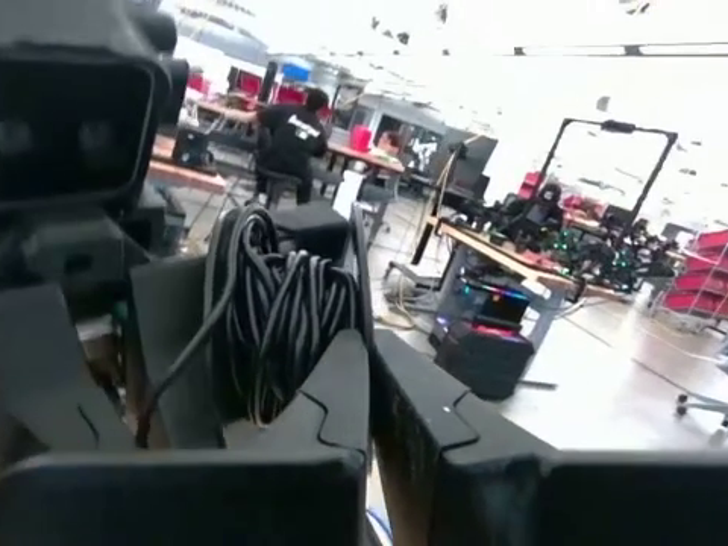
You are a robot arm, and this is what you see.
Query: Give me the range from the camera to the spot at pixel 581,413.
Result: Approx. 3.11 m
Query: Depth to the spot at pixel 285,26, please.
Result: Approx. 5.16 m
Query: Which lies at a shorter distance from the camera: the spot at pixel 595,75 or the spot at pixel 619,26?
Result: The spot at pixel 619,26
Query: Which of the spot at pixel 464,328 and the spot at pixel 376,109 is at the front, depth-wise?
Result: The spot at pixel 464,328
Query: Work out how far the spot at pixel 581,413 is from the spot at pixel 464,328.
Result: Approx. 0.99 m
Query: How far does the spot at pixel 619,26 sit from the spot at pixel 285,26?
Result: Approx. 3.16 m
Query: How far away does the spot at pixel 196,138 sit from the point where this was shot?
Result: Approx. 2.04 m
